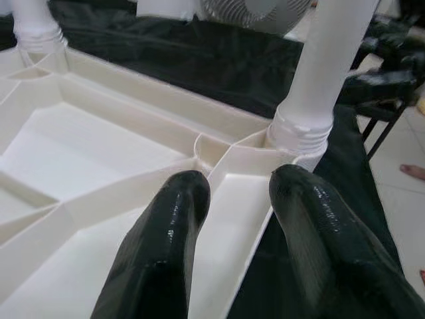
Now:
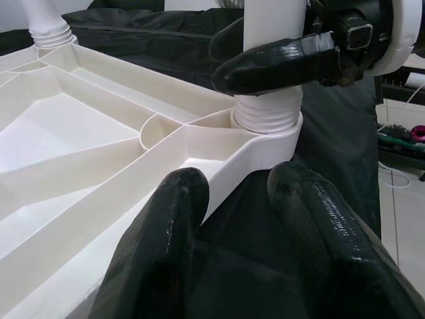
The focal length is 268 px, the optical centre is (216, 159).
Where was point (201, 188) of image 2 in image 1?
on the gripper
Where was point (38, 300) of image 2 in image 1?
out of view
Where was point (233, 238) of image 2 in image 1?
[276, 240]
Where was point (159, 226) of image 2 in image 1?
on the gripper
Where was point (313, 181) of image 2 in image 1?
on the gripper
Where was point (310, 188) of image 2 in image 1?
on the gripper
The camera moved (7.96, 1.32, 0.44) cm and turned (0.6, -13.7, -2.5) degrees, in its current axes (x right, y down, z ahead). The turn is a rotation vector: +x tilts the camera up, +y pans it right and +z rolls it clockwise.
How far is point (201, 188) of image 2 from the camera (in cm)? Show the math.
Same point in image 1: it moves with the camera, so can't triangulate
Depth by eye ≈ 9.0 cm
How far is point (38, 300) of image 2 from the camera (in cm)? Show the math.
Same point in image 1: out of view, so can't triangulate
Depth by eye ≈ 13.4 cm
